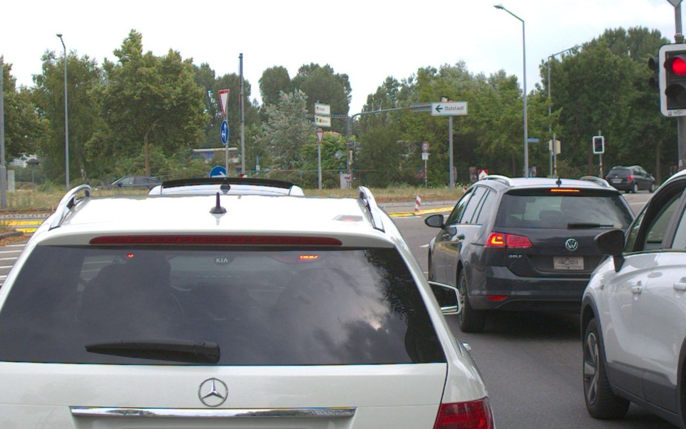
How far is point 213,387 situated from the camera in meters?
4.84

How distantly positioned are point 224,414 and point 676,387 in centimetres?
510

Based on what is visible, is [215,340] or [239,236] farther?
[239,236]

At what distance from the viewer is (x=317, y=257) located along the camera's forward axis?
514 centimetres

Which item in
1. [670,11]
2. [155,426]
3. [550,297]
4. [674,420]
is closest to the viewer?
[155,426]

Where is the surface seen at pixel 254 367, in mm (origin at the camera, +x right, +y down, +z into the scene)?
(-240, 414, 4834)

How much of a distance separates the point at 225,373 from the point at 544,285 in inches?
442

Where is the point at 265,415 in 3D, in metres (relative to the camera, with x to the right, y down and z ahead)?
(-0.21, 0.54, 4.79)

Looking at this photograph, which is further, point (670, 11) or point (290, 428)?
point (670, 11)

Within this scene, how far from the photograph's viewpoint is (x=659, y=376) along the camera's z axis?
9588mm

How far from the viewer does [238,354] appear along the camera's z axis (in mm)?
4823

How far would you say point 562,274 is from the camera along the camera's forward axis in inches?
624

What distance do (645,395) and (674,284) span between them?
0.86 m

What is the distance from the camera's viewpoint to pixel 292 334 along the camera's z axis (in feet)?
19.0

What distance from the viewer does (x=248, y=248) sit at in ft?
16.7

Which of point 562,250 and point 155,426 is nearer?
point 155,426

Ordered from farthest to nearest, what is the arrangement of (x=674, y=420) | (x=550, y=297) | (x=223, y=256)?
(x=550, y=297) → (x=674, y=420) → (x=223, y=256)

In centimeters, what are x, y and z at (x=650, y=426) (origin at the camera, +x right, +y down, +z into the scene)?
(184, 126, 1076)

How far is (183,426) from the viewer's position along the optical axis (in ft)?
15.8

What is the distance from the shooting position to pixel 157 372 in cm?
483

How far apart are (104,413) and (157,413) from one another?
0.15 metres

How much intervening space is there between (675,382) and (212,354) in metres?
4.83

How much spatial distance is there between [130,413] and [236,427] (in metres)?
0.29
